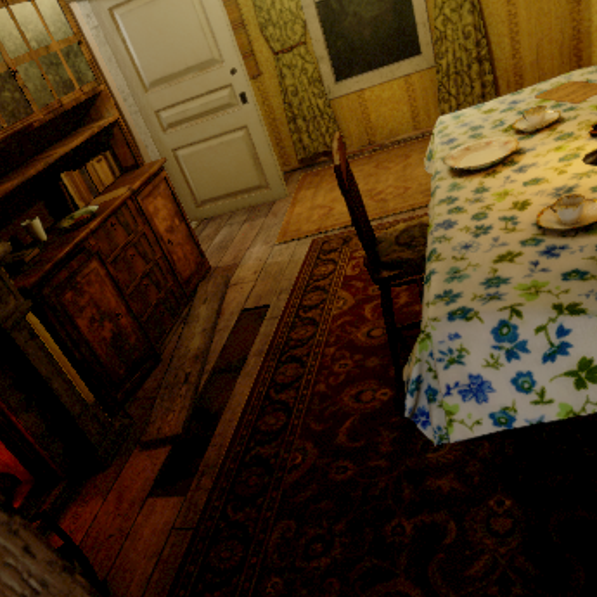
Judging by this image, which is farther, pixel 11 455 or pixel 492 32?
pixel 492 32

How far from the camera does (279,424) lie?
108 inches

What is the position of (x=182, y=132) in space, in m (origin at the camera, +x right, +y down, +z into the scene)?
(-1.11, -1.53, 5.52)

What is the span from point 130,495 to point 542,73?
5.11m

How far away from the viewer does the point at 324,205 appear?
516 cm

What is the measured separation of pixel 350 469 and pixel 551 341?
1.17 m

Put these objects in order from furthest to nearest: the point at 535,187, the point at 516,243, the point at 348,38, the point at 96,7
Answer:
the point at 348,38 → the point at 96,7 → the point at 535,187 → the point at 516,243

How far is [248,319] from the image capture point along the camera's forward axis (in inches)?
153

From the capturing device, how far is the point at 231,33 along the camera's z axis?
4990 mm

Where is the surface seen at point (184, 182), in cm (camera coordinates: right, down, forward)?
(-116, -112, 579)

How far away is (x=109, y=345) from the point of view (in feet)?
11.0

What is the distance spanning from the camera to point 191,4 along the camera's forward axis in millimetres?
4930

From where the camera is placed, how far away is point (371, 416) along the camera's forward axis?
2.59 meters

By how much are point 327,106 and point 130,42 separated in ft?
6.31

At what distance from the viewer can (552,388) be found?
4.86ft

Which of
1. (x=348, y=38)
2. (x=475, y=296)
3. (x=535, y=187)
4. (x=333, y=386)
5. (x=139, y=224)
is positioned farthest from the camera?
(x=348, y=38)

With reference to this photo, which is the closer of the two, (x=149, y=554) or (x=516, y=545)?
(x=516, y=545)

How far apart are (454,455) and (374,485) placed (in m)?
0.35

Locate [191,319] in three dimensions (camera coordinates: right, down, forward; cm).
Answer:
(-78, 17, 403)

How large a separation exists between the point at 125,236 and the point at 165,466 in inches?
67.2

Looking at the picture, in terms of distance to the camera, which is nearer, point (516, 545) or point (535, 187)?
point (516, 545)

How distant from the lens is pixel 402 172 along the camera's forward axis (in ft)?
17.1

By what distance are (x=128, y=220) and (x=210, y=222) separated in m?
2.04
